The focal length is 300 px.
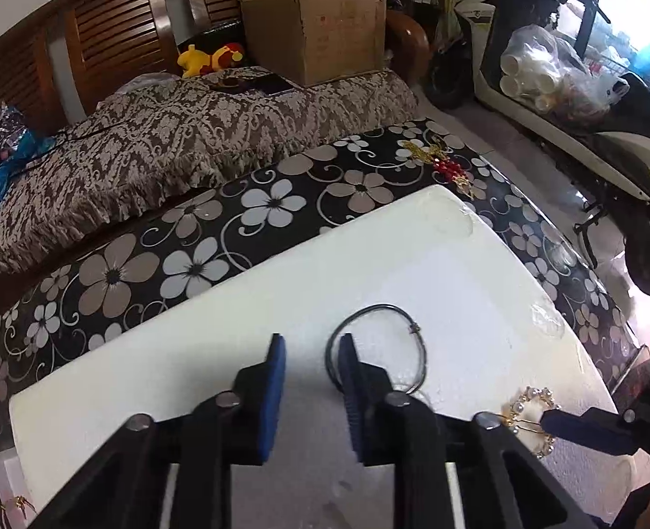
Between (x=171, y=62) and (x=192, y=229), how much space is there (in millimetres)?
897

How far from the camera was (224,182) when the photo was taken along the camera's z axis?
60.0 cm

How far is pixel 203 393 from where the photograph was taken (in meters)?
0.114

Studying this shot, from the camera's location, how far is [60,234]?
461 mm

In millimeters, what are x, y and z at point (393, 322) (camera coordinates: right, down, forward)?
(33, 27, 137)

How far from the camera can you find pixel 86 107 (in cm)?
67.3

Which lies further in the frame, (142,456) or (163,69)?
(163,69)

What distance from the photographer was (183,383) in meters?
0.116

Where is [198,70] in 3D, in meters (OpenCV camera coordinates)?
(-0.416, -0.664, 0.780)

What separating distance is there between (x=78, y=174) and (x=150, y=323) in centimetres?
65.8

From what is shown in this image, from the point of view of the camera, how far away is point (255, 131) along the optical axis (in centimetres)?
59.1

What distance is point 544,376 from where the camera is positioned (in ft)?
0.397

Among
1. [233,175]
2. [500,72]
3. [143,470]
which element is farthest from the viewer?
[500,72]

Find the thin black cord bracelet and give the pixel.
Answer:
(379, 342)

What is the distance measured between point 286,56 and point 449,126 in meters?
0.954

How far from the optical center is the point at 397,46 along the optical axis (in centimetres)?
67.5

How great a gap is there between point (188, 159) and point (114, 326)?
0.416 meters

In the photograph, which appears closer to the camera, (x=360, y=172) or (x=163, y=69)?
(x=360, y=172)
